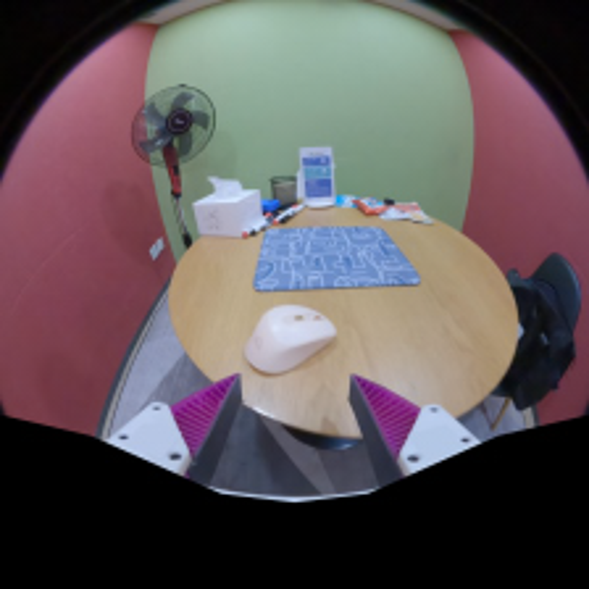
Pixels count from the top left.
Could you estimate the x, y, z coordinates of the small white mouse relative to the camera? I'd like them in cm, and the axes are x forward, y right, z up. (24.8, -1.0, -4.5)
Suppose the camera sits at the origin with axes x forward, y right, z up. Where, in cm, is the fan? (69.6, -51.8, 74.5)
